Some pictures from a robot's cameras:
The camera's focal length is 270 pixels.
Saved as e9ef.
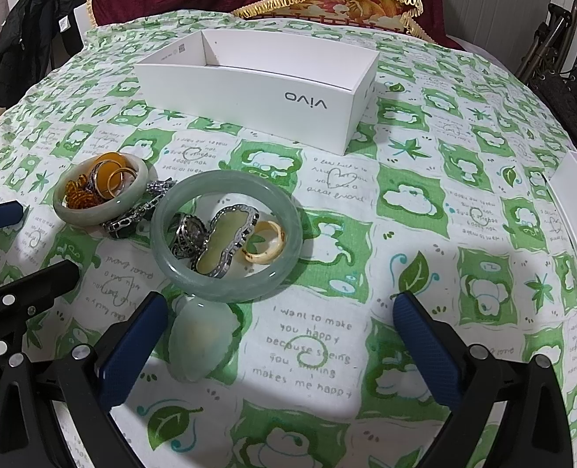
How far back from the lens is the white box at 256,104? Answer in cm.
about 15.8 centimetres
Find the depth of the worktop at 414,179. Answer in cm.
about 15.4 centimetres
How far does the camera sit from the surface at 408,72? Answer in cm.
about 24.4 centimetres
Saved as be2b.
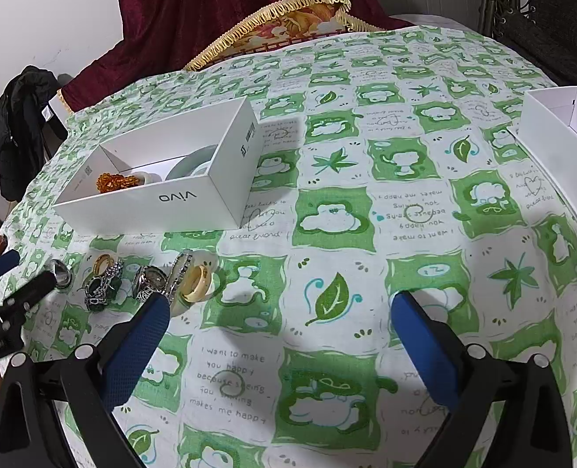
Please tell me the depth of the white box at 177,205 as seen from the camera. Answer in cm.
about 15.2 centimetres
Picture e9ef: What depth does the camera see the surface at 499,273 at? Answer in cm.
about 11.7 centimetres
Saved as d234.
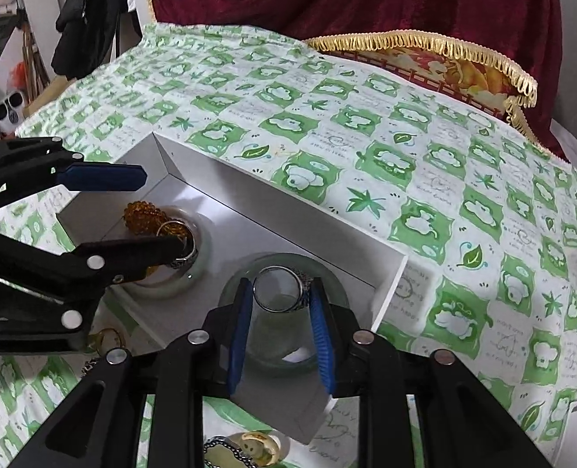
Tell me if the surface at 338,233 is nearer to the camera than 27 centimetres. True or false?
true
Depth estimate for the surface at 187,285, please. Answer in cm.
about 15.2 centimetres
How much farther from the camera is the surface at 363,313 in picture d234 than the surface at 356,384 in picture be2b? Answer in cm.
4.7 centimetres
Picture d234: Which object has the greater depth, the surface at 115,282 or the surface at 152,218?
the surface at 152,218
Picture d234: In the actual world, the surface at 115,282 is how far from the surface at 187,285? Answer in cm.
about 5.6 centimetres
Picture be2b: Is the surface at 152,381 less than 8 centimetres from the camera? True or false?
false
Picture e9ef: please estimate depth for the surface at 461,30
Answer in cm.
about 46.1 centimetres
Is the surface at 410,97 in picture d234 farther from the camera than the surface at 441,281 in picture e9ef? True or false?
true
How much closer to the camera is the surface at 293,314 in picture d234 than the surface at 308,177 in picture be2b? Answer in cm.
3.7 centimetres
